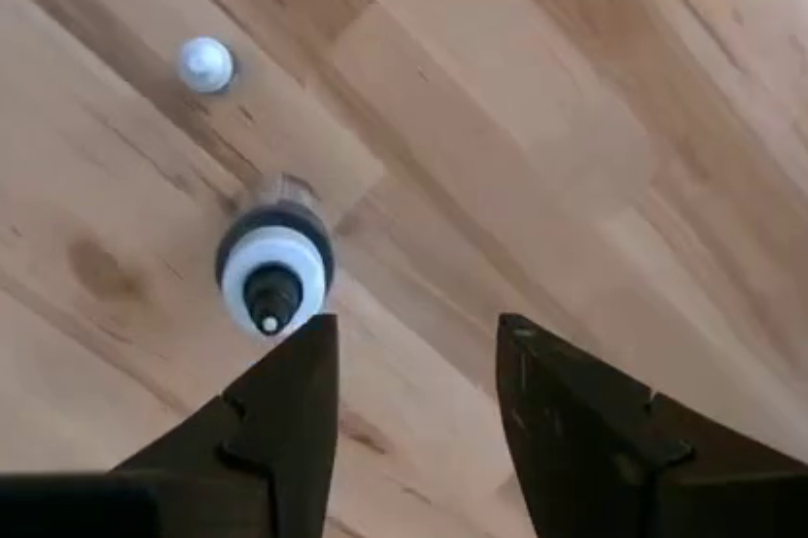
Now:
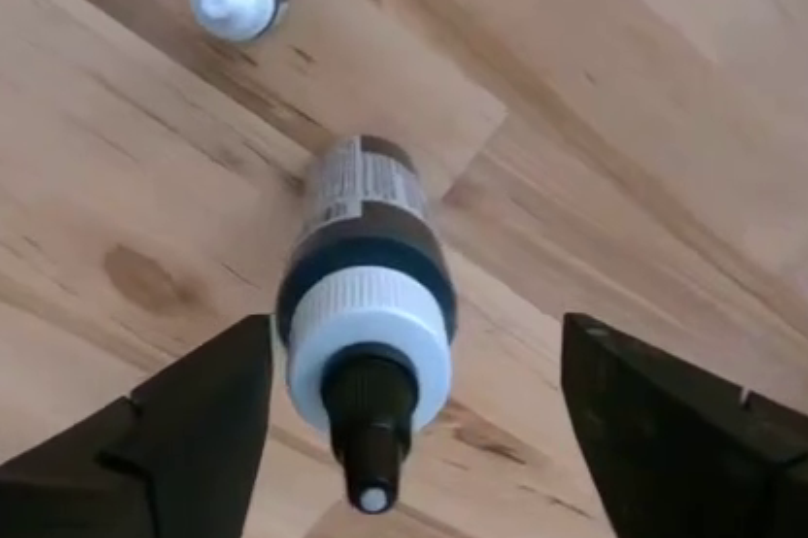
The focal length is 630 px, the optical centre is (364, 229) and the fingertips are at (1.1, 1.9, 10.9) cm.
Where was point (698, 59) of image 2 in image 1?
[518, 150]
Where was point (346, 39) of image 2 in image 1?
[277, 106]
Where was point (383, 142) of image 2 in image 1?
[296, 180]
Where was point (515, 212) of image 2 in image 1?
[389, 246]
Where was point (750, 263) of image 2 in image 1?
[554, 300]
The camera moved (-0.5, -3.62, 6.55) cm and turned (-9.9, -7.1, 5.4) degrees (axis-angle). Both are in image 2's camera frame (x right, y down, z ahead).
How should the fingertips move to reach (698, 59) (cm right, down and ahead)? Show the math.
Match in image 1: (518, 150)
Lens distortion: small
Without the rotation = (518, 150) rotated by (9.9, 7.1, -5.4) degrees = (598, 11)
Shift in x = 598 − 698 = -100 px
Pixels from centre = 598 − 364 = 234 px
Depth = (focal length × move right − pixels from centre × move ahead) ÷ shift = (630 × (-0.5) − 234 × 6.55) ÷ (-100) = (-315 − 1532.7) ÷ (-100) = -1847.7 ÷ (-100) = 18.5 cm
Right of the camera ≈ 10.0 cm
Down from the camera ≈ -5.0 cm
Offset = (right, down, depth) − fingertips = (10.0, -5.0, 18.5) − (1.1, 1.9, 10.9) = (8.9, -6.9, 7.6) cm
Between the fingers? no
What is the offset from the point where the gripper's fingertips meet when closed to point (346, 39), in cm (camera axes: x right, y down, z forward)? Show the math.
Match in image 1: (277, 106)
Lens distortion: small
Without the rotation = (277, 106) rotated by (9.9, 7.1, -5.4) degrees = (337, -5)
Shift in y = -5 − 39 = -44 px
Pixels from centre = -5 − 229 = -234 px
Depth = (focal length × move down − pixels from centre × move ahead) ÷ shift = (630 × (-3.62) − (-234) × 6.55) ÷ (-44) = (-2280.6 − (-1532.7)) ÷ (-44) = -747.9 ÷ (-44) = 17.0 cm
Right of the camera = (x − centre x) × depth ÷ focal length = (346 − 364) × 17.0 ÷ 630 = -0.5 cm
Down from the camera = (y − centre y) × depth ÷ focal length = (39 − 229) × 17.0 ÷ 630 = -5.1 cm
Offset = (right, down, depth) − fingertips = (-0.5, -5.1, 17.0) − (1.1, 1.9, 10.9) = (-1.6, -7.0, 6.1) cm
Between the fingers? no
